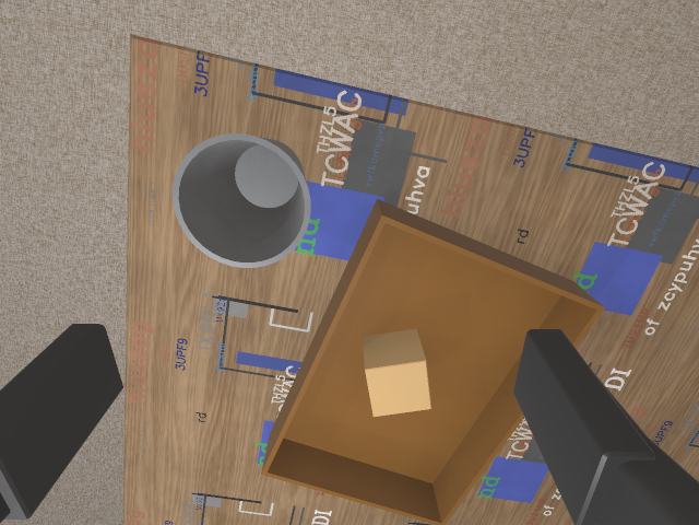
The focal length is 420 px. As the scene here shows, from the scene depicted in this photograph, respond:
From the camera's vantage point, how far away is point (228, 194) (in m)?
0.26

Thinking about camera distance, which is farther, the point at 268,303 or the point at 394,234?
the point at 268,303

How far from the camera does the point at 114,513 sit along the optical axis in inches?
57.41

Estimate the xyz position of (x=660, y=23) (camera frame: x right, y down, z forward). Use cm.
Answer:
(67.7, -52.0, 90.8)

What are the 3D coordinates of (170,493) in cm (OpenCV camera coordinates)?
(-16.7, 21.6, 38.9)

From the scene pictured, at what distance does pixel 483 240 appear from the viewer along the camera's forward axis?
11.74 inches

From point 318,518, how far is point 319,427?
11.8cm

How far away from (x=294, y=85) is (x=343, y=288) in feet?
0.43

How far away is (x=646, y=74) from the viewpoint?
0.95 metres

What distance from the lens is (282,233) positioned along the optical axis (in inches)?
9.42

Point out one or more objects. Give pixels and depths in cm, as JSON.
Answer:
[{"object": "cup", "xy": [243, 199], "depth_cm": 27.6}, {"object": "block", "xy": [395, 373], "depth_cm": 28.6}, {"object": "tray", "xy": [460, 352], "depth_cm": 33.1}]

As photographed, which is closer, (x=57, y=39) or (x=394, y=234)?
(x=394, y=234)

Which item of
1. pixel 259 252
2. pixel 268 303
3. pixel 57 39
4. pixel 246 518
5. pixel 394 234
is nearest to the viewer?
pixel 259 252

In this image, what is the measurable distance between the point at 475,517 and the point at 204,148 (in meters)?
0.42

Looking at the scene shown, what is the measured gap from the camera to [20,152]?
0.99 m

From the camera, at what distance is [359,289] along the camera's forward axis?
30.8 cm

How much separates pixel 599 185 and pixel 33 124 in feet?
3.82

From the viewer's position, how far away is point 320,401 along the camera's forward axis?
0.35 m
